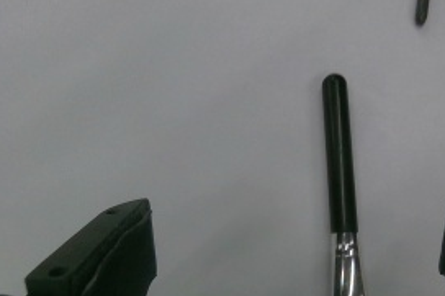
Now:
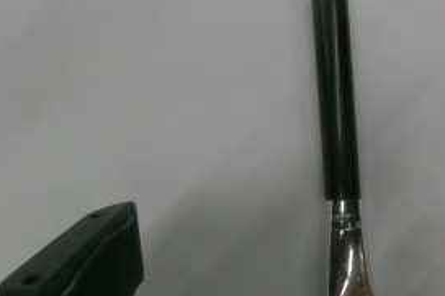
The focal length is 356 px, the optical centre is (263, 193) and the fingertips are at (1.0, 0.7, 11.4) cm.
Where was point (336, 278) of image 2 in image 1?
[339, 294]
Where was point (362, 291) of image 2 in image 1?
out of view
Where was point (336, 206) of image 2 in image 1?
[339, 238]
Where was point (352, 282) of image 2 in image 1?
out of view
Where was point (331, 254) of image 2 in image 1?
[335, 276]
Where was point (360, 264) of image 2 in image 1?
[359, 283]
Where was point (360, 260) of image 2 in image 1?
[359, 281]
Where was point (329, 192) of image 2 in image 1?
[334, 226]
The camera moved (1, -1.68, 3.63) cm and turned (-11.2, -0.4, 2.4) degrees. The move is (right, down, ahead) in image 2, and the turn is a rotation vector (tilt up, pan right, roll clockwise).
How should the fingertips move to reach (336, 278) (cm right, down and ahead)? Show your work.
Match in image 1: (339, 294)
Lens distortion: small
Without the rotation = (339, 294) rotated by (11.2, 0.4, -2.4) degrees = (342, 219)
Shift in y = 219 − 278 = -59 px
Pixels from centre = 219 − 193 = 26 px
Depth = (focal length × move down − pixels from centre × move ahead) ÷ shift = (356 × (-1.68) − 26 × 3.63) ÷ (-59) = (-598.08 − 94.38) ÷ (-59) = -692.46 ÷ (-59) = 11.7 cm
Right of the camera = (x − centre x) × depth ÷ focal length = (336 − 263) × 11.7 ÷ 356 = 2.4 cm
Down from the camera = (y − centre y) × depth ÷ focal length = (278 − 193) × 11.7 ÷ 356 = 2.8 cm
From the fingertips = (right, down, depth) − fingertips = (2.4, 2.8, 11.7) − (1.0, 0.7, 11.4) = (1.4, 2.1, 0.3) cm
Between the fingers? no
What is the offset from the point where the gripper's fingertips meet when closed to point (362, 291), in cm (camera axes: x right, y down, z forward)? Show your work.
Match in image 1: out of view, so can't triangulate
Depth by eye ≈ 11.9 cm
Right of the camera = (x − centre x) × depth ÷ focal length = (362 − 263) × 11.9 ÷ 356 = 3.3 cm
Down from the camera = (y − centre y) × depth ÷ focal length = (291 − 193) × 11.9 ÷ 356 = 3.3 cm
From the fingertips = (right, down, depth) − fingertips = (3.3, 3.3, 11.9) − (1.0, 0.7, 11.4) = (2.3, 2.6, 0.5) cm
Between the fingers? no
